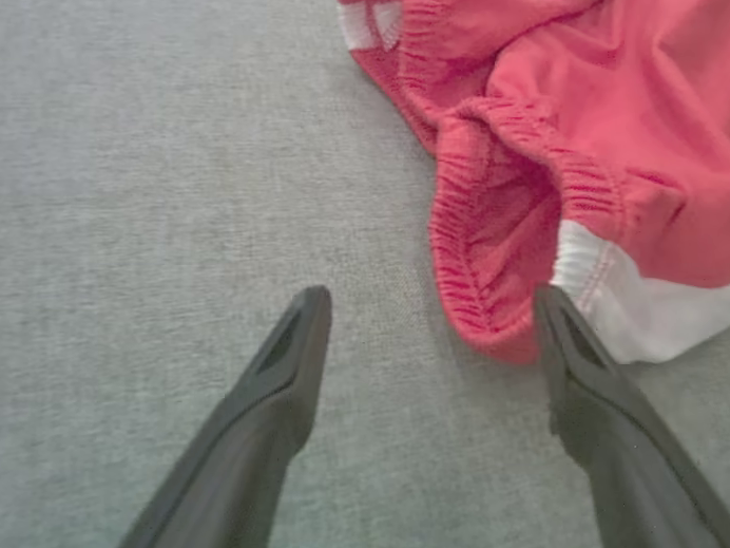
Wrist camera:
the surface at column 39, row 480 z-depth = 11.7 cm
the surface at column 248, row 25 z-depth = 22.4 cm
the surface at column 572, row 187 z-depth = 12.0 cm
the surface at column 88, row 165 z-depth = 16.4 cm
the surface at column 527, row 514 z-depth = 12.9 cm
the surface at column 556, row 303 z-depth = 9.5 cm
